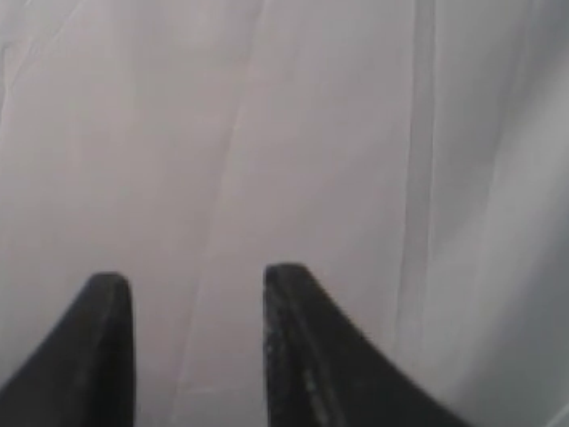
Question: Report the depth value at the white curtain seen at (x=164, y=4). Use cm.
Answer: Close to 80.4 cm.

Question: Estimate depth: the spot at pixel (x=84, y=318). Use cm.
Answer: Depth: 10.0 cm.

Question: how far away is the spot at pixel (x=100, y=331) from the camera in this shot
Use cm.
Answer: Maybe 9.6 cm.

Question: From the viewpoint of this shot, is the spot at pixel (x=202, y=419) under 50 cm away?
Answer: Nope.

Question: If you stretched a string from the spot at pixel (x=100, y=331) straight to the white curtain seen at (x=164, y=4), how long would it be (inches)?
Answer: About 29.6 in apart.

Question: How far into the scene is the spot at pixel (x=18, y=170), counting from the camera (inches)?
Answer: Depth: 33.1 in.

